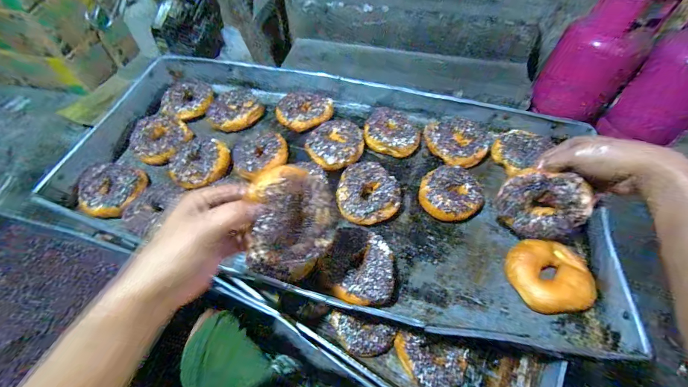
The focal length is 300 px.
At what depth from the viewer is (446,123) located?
548 mm

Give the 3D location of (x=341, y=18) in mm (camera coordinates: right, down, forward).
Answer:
(-11, -795, 1375)

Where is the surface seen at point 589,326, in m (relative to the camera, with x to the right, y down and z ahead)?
(0.304, 0.164, 0.374)

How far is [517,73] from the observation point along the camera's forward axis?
1.309 meters

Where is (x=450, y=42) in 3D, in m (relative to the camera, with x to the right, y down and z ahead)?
(0.490, -0.696, 1.389)

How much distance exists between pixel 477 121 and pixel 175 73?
1.999ft

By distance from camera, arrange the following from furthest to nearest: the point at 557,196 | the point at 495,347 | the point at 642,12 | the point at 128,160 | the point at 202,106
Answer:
the point at 642,12 > the point at 202,106 > the point at 128,160 > the point at 495,347 > the point at 557,196

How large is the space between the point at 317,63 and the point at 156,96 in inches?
40.10

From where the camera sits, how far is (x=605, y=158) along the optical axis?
335 millimetres

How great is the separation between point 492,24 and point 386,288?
4.584 ft

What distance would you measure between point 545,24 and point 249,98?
1.447 m

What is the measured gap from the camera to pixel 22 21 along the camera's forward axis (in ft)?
4.324

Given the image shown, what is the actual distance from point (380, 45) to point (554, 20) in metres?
0.770

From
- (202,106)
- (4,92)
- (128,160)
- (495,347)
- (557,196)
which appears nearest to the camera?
(557,196)

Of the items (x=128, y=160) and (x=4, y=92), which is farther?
(x=4, y=92)

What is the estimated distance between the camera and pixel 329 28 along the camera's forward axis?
1406 millimetres

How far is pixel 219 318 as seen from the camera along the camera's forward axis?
0.594 meters

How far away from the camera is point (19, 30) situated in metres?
1.341

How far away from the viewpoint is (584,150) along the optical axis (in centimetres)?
34.7

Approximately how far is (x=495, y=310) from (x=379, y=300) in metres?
0.159

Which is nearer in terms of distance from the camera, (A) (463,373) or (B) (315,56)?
(A) (463,373)

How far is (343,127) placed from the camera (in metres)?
0.511

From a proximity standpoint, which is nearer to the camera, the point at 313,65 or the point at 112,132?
the point at 112,132
